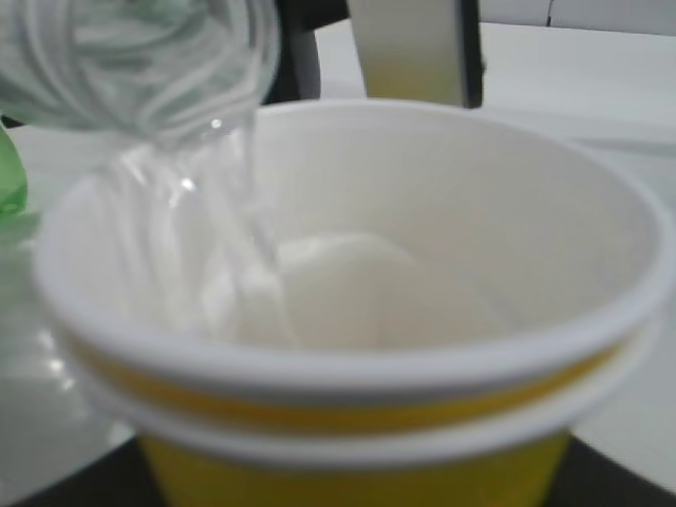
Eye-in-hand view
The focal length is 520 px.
The depth of the surface at (581, 18) is 55.5 centimeters.
The distance from the camera to the surface at (548, 22) is 57.4 centimeters.
The distance between the camera and the surface at (24, 491) comes out to 14.4 centimeters.
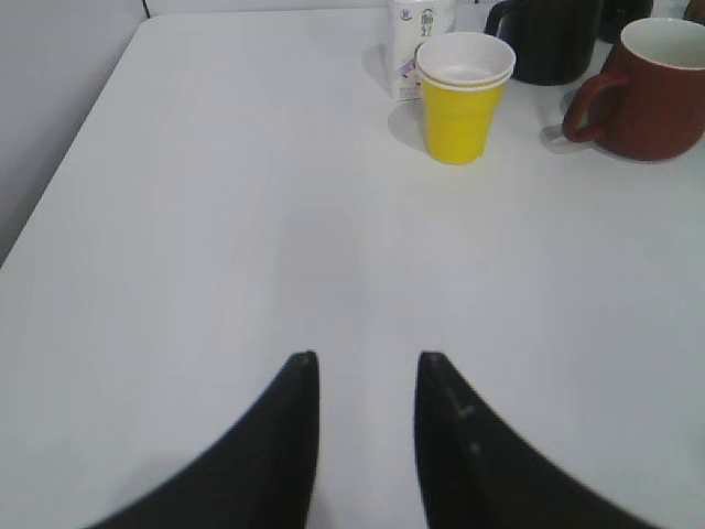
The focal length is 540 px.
The depth of the surface at (225, 247) is 39.7 centimeters.
The distance from the camera to the surface at (684, 29) is 43.1 centimeters.
The distance between the camera and the surface at (408, 27) comes out to 46.2 centimeters.
